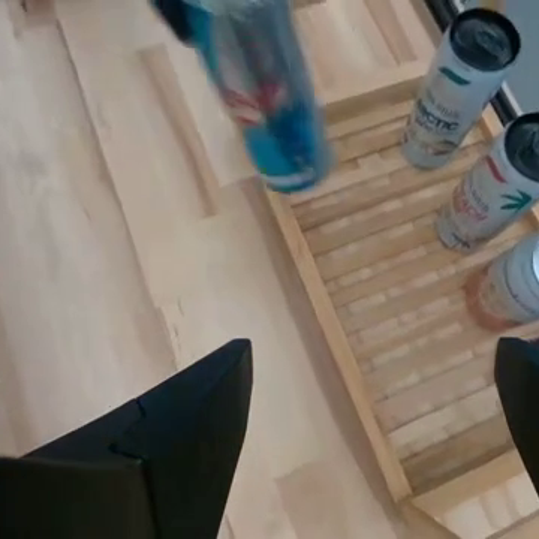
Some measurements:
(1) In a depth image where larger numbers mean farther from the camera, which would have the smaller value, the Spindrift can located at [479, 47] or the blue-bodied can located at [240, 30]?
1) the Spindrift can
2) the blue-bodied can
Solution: 2) the blue-bodied can
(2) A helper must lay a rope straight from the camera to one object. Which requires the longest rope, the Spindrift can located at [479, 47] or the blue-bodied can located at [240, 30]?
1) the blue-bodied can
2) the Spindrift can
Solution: 2) the Spindrift can
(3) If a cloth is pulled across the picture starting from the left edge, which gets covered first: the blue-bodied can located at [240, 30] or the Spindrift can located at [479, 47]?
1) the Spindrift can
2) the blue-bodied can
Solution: 2) the blue-bodied can
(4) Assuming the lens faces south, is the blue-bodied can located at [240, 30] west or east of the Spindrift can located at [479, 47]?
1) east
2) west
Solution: 1) east
